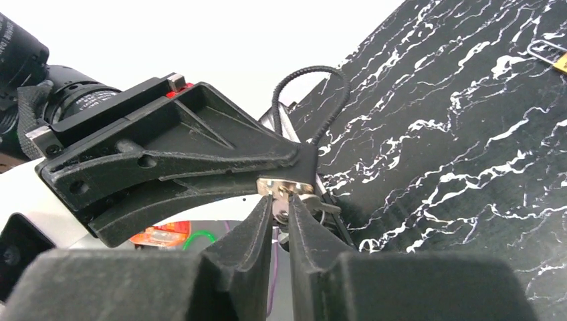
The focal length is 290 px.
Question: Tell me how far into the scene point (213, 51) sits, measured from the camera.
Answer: Approximately 60.0 centimeters

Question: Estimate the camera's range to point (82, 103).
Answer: Approximately 17.9 centimeters

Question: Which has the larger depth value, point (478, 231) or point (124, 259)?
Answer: Point (478, 231)

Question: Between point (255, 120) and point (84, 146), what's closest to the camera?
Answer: Point (84, 146)

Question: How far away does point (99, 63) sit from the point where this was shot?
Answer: Approximately 57.0 centimeters

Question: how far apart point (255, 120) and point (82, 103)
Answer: Approximately 10.9 centimeters

